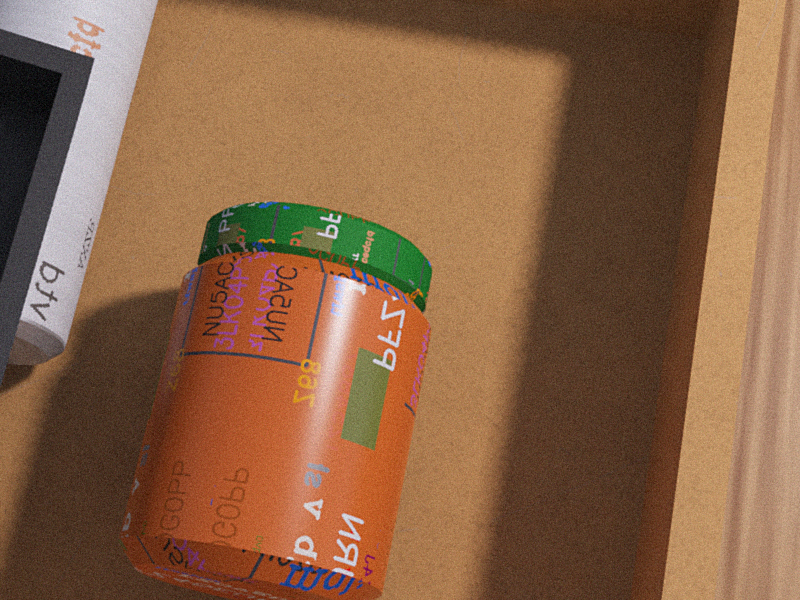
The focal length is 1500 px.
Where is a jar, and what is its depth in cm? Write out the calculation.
Position in the image: (283, 409)
Opposite edges: (158, 379), (412, 430)
Span in pixels = sqrt((412 - 158)^2 + (430 - 379)^2) = 259 px
Physical span ≈ 7.2 cm
Distance from the camera = focal length * physical span / span in pixels = 1500 * 7.2 / 259 = 41.7 cm
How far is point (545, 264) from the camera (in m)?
0.479
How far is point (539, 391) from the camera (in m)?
0.466
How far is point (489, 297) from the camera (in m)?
0.476
